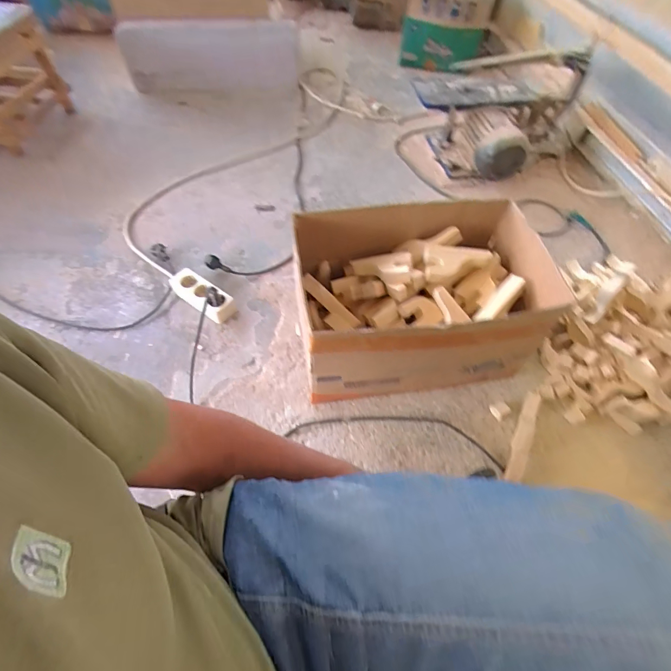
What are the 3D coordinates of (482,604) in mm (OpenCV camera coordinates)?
(82, 150, 221)

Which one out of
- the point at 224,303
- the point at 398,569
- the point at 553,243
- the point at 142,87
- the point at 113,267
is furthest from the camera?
the point at 142,87

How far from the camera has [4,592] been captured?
156 millimetres

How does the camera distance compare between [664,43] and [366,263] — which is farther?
[664,43]

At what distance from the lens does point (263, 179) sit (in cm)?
117.0

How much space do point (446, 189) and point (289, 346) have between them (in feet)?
2.267

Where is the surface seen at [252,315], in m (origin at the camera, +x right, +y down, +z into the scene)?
(-0.190, -0.046, 0.908)

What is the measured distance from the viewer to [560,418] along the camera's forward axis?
0.762 meters

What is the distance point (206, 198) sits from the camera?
1.120m

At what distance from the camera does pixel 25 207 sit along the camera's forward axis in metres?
1.137

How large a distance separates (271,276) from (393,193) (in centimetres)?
48.4

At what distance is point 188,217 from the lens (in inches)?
42.84

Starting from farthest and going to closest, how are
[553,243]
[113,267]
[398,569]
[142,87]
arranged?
[142,87] > [553,243] > [113,267] > [398,569]

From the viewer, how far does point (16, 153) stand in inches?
46.99

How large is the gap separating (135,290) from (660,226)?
1354mm

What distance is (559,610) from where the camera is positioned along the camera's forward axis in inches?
8.07

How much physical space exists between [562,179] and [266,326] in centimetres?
95.8

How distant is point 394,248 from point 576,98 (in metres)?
0.833

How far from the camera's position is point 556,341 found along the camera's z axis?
2.775 ft

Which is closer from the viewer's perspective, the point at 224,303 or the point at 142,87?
the point at 224,303

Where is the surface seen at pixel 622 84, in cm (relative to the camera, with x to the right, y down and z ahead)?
(75.7, -66.3, 104.9)

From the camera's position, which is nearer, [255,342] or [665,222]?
[255,342]

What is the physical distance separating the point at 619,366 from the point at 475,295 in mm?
338
